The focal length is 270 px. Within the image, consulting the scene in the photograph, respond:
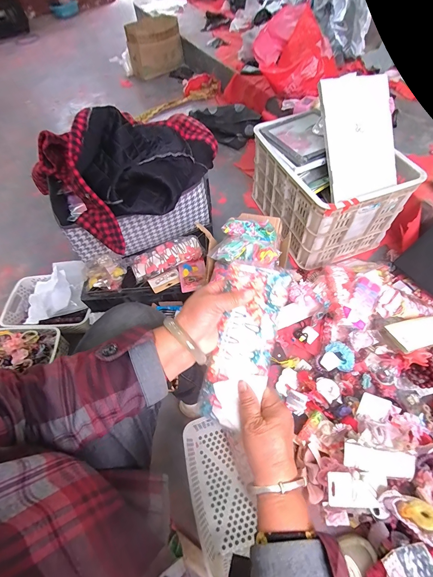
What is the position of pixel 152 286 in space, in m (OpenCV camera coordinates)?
(-0.184, -0.004, 0.766)

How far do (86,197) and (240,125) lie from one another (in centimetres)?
111.3

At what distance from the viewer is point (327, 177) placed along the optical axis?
85.4 centimetres

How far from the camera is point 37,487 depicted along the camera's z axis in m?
0.211

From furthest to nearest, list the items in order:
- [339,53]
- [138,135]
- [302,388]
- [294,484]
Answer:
[339,53]
[302,388]
[138,135]
[294,484]

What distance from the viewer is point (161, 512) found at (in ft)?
1.113

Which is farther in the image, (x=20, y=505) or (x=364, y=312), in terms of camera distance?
(x=364, y=312)

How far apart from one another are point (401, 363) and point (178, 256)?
0.715 m

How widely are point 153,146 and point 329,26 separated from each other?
4.192 ft

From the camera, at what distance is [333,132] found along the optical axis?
79.3 cm

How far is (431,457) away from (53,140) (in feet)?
4.052

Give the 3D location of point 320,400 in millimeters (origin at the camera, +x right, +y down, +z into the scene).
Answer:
(292, 313, 742)

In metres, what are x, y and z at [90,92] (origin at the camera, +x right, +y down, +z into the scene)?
(-0.926, -1.443, 1.946)

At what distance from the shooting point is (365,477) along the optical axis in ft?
1.920

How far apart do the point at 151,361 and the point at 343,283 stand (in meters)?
0.712

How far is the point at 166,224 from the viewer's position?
0.767m

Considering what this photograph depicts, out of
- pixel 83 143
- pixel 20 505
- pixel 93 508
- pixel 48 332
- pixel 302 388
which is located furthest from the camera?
pixel 48 332

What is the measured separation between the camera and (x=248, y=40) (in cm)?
152.1

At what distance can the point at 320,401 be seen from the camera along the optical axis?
74.2 centimetres

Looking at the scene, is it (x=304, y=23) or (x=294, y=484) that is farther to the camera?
(x=304, y=23)

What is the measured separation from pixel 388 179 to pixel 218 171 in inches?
28.10

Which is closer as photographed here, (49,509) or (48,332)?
(49,509)

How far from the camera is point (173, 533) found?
33.9 cm
